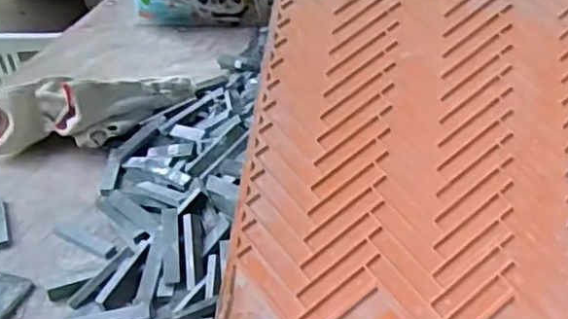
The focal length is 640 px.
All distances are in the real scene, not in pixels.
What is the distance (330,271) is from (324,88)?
151mm

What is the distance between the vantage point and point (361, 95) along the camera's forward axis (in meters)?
0.506

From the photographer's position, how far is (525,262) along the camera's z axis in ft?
1.399

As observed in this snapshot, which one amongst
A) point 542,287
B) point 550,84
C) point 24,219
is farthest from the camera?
point 24,219

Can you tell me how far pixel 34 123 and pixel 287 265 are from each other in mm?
328

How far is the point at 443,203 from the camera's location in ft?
1.494

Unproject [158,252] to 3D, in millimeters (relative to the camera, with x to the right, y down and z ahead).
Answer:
(-101, 76, 524)

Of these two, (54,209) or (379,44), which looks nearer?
(379,44)

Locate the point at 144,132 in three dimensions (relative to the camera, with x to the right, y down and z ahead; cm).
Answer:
(-13.7, -2.6, 65.2)

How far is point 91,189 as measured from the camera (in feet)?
2.029

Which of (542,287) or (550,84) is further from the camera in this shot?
(550,84)

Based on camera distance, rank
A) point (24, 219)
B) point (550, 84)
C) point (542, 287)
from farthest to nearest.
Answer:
1. point (24, 219)
2. point (550, 84)
3. point (542, 287)

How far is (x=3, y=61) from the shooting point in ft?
3.943

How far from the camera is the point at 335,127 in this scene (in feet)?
1.632

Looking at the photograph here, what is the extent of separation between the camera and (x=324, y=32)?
21.15 inches

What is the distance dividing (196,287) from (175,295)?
1.7 centimetres

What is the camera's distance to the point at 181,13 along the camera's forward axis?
2.706 feet

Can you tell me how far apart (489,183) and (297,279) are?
0.157 meters

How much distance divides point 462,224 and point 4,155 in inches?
17.40

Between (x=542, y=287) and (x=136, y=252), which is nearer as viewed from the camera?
(x=542, y=287)

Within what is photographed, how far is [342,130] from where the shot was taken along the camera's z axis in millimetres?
496

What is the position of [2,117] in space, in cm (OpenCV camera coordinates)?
(-26.4, -3.9, 63.6)

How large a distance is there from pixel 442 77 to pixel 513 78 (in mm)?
55
